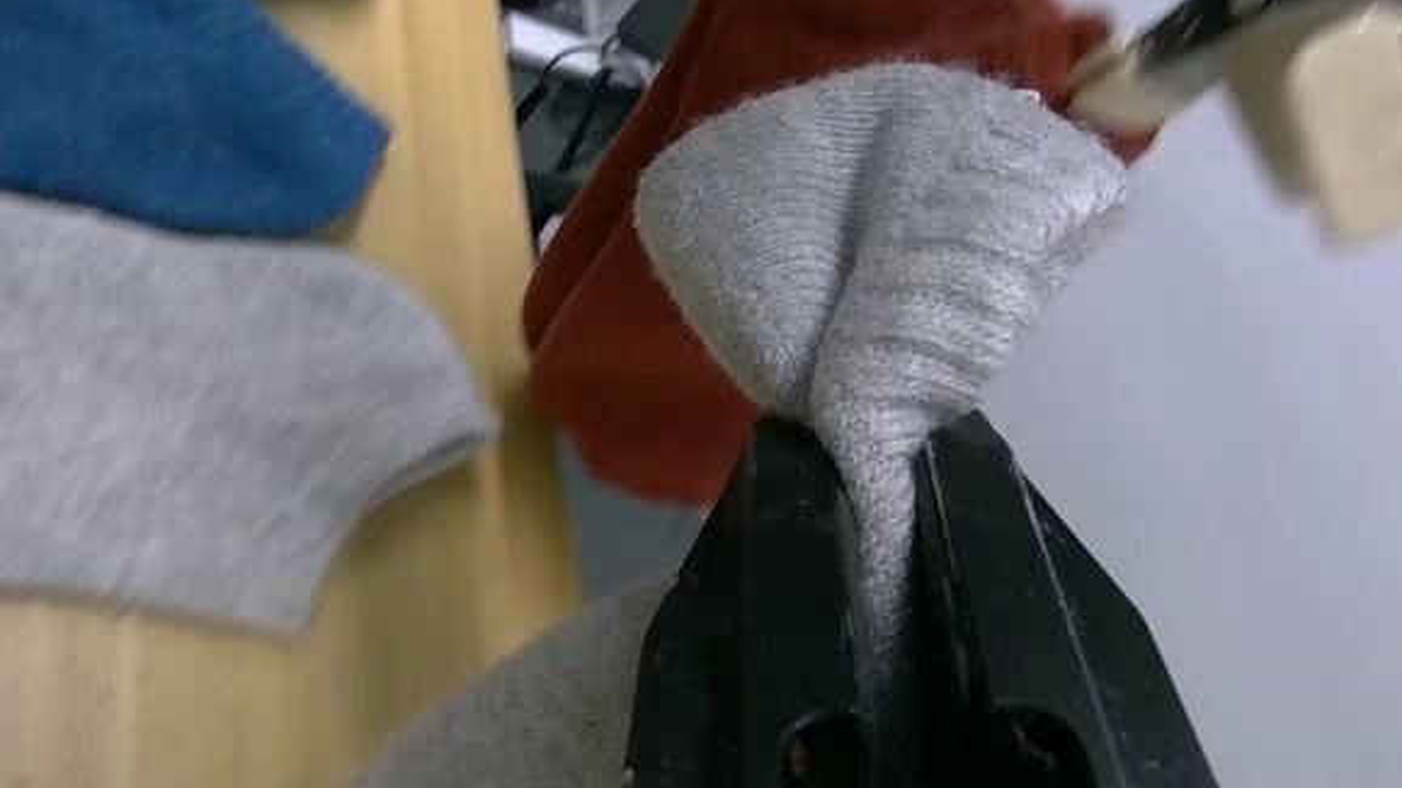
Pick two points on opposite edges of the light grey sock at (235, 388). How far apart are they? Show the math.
True size ≈ 9.1 cm
Endpoints: (200, 616), (257, 246)
Size in the image = √((257 − 200)² + (616 − 246)²) = 374 px
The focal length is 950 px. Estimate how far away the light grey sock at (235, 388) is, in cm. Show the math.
Distance = focal length × true size ÷ size in the image = 950 × 9.1 ÷ 374 = 23.1 cm
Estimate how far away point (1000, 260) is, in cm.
8.5
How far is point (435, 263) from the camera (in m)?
0.28
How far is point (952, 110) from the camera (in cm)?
10.2
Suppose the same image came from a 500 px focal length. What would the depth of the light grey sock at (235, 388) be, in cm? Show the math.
Distance = focal length × true size ÷ size in the image = 500 × 9.1 ÷ 374 = 12.2 cm
